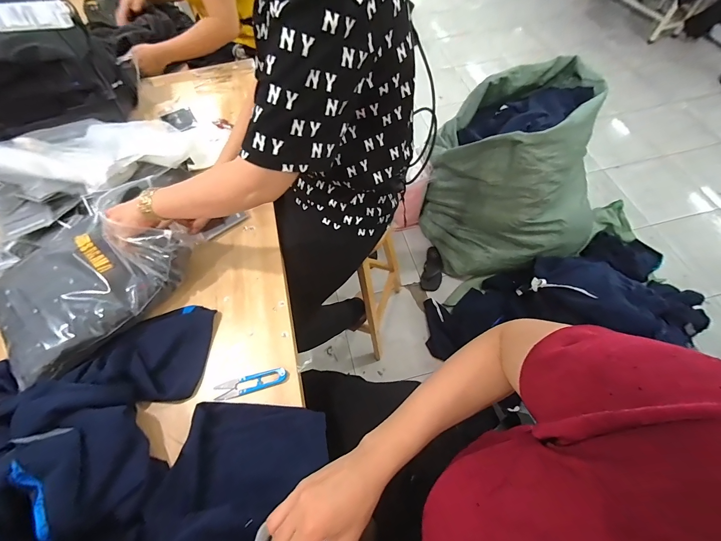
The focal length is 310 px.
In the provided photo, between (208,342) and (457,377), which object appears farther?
(208,342)

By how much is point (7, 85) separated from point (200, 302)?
657 millimetres

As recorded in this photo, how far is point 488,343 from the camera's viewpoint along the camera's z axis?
0.350 m

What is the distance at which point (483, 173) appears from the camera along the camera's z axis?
114.4 cm

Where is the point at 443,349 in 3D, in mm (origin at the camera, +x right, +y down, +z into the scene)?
(342, 327, 1284)

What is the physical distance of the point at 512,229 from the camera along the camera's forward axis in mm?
1257

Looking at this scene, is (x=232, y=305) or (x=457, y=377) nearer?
(x=457, y=377)

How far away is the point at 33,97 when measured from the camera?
70.7 centimetres

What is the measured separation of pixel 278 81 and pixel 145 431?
21.47 inches

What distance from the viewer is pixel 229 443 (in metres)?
0.462

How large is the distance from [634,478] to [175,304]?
651mm

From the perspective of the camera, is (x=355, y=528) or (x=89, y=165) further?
(x=89, y=165)

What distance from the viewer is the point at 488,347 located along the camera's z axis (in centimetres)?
34.6

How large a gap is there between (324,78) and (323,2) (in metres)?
0.069

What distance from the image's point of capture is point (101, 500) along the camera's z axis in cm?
39.1

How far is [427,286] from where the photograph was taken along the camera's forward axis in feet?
4.623

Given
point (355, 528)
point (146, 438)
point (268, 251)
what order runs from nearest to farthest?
point (355, 528) < point (146, 438) < point (268, 251)

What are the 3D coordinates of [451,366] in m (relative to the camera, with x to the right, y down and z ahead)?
(0.105, 0.111, 0.359)

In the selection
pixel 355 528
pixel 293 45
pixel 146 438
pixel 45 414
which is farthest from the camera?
pixel 146 438

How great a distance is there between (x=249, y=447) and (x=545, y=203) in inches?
49.54

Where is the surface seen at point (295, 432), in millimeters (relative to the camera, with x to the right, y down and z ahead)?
(-99, 247, 474)

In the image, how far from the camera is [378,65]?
16.56 inches

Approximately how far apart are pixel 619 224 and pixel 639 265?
0.221 metres
